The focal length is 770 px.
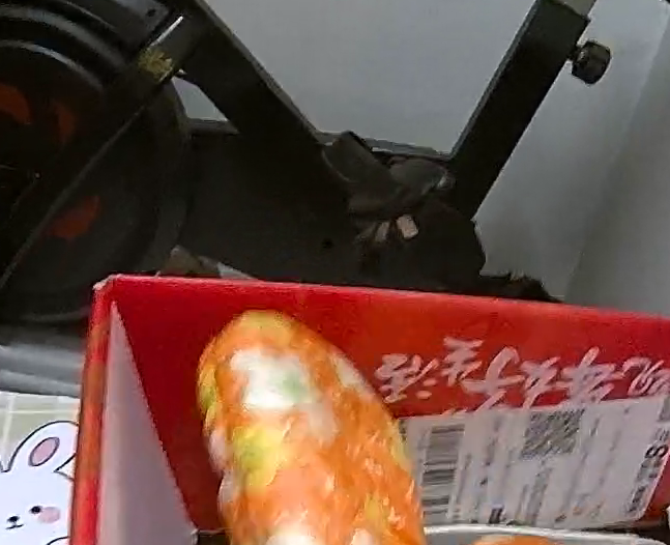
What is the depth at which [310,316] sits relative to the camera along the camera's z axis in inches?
9.58

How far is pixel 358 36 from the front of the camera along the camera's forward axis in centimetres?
112.6

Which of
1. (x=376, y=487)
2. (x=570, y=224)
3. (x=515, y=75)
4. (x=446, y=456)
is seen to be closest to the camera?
(x=376, y=487)

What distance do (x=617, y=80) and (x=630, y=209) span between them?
0.21m

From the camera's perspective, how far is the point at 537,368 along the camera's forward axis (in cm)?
27.0

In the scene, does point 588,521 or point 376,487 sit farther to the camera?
point 588,521

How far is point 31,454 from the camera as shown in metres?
0.33

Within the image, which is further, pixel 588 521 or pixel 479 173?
pixel 479 173

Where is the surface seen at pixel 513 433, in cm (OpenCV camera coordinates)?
(6.8, 6.0, 28.4)

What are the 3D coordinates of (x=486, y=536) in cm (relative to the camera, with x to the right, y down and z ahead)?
(6.4, 10.8, 30.6)

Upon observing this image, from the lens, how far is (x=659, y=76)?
1.11m

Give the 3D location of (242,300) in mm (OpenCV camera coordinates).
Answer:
(-28, 8, 236)

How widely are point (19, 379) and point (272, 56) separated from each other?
1.955ft

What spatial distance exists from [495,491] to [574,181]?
1029mm

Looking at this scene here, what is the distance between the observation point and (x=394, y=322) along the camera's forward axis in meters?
0.25

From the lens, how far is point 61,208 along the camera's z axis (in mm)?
955

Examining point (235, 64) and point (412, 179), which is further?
point (235, 64)

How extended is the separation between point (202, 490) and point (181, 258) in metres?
0.83

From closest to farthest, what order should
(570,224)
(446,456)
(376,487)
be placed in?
(376,487) → (446,456) → (570,224)

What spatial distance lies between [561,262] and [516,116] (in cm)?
49.2

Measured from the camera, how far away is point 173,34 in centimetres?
85.9

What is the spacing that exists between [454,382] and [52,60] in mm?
755

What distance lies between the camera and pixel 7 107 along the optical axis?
2.917 feet
